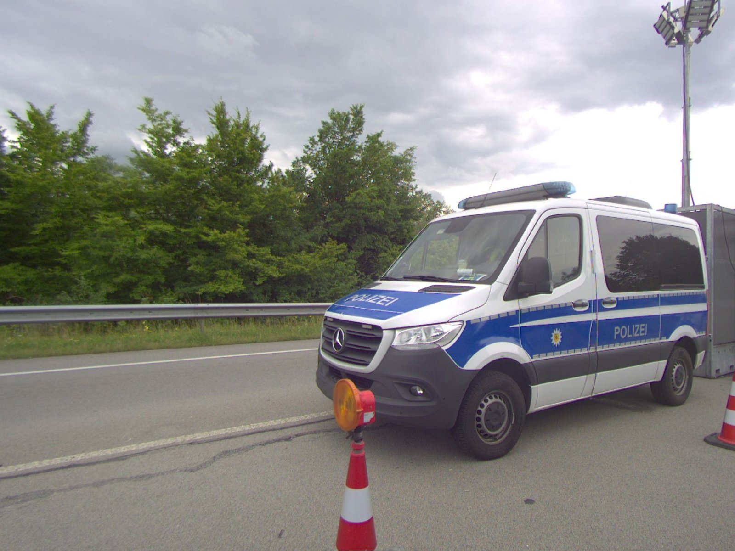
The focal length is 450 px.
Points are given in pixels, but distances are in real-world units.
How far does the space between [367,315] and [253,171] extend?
14818 millimetres

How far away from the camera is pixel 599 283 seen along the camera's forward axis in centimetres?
452

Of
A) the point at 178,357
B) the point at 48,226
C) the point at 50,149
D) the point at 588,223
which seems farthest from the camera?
the point at 48,226

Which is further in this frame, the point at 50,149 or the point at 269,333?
the point at 50,149

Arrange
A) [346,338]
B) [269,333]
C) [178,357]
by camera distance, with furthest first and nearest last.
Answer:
[269,333] → [178,357] → [346,338]

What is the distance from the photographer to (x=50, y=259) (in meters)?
15.6

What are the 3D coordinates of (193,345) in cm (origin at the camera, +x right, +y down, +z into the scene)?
(-333, 129, 879)

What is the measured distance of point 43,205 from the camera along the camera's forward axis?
15658 millimetres

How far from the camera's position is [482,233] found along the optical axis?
5774mm

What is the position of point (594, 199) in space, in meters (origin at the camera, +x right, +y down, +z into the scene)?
(2.71, -0.87, 5.30)

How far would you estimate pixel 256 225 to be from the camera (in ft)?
71.4

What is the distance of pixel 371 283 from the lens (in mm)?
4356

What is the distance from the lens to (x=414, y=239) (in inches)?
214

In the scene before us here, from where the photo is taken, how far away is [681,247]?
565 cm

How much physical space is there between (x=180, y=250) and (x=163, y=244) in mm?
1644

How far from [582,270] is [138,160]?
14.8 meters

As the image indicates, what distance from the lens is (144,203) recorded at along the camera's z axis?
14.5 metres

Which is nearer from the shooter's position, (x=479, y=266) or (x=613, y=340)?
(x=613, y=340)

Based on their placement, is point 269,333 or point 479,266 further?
point 269,333

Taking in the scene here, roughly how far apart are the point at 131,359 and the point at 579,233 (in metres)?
6.86

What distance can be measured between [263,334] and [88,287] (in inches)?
254

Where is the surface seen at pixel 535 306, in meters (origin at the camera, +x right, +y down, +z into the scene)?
(1.52, 0.27, 4.03)

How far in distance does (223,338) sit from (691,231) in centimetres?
852
